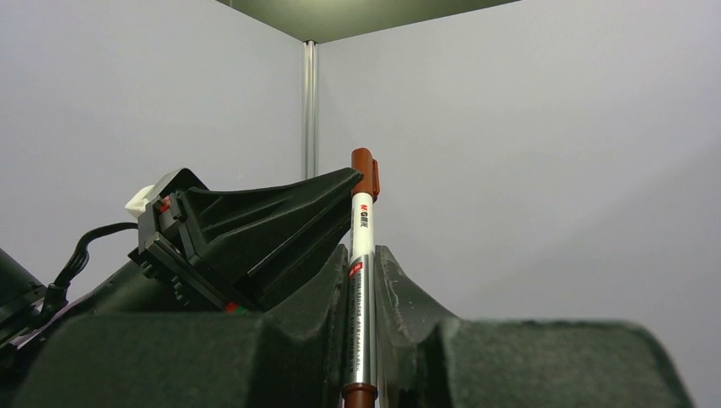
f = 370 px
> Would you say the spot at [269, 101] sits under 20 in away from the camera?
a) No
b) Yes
a
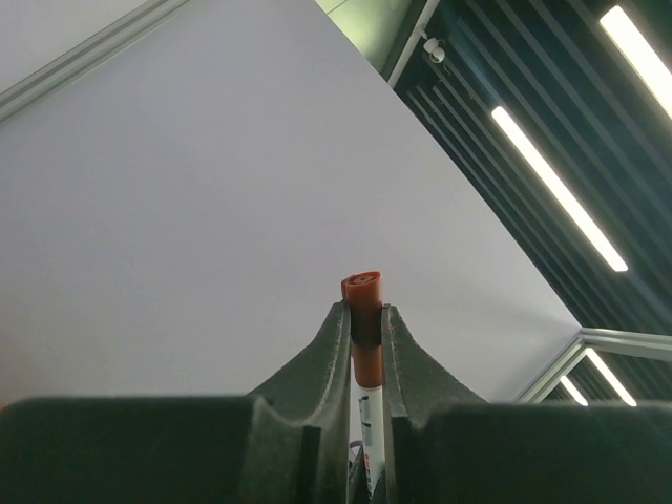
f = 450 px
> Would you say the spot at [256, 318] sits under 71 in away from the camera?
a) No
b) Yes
b
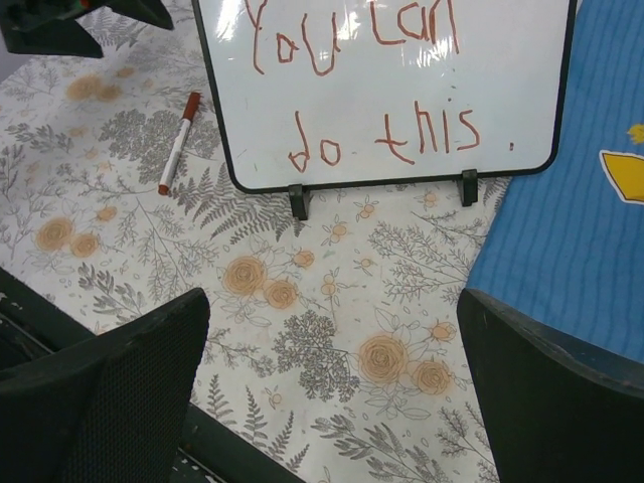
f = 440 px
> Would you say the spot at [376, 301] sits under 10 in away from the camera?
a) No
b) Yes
a
